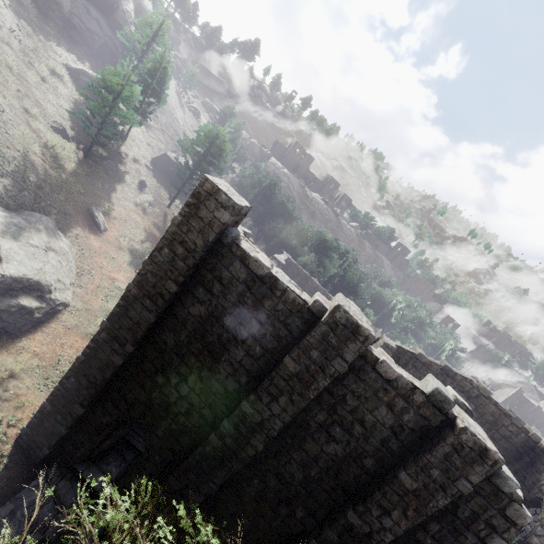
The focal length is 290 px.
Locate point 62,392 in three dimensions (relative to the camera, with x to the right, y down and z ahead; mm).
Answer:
(-7352, 4225, 10375)

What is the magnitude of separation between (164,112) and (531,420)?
111 meters

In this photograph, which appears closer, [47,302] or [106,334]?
[106,334]

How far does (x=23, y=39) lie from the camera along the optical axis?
93.9 feet

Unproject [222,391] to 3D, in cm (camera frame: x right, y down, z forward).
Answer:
(-156, 375, 927)

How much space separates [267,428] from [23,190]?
21395mm

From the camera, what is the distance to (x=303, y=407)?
27.0 ft

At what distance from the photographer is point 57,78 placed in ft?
102

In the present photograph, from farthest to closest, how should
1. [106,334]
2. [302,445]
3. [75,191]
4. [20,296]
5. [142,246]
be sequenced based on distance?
1. [142,246]
2. [75,191]
3. [20,296]
4. [106,334]
5. [302,445]

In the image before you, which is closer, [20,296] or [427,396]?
[427,396]

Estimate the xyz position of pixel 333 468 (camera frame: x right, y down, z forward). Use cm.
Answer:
(183, 579, 870)

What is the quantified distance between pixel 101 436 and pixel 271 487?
21.5 feet

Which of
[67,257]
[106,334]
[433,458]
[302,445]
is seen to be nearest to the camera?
[433,458]

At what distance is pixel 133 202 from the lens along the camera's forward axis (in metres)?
29.8

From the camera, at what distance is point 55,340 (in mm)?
15340

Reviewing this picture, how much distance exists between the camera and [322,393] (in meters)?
8.44

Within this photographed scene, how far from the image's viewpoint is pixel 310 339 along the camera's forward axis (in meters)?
7.87

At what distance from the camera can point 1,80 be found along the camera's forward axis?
22.4m

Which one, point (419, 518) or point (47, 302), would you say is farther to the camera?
point (47, 302)

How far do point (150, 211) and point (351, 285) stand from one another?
36.2 metres

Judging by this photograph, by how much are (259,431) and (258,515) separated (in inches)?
131

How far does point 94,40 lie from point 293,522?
57433 millimetres

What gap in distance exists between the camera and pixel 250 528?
974cm
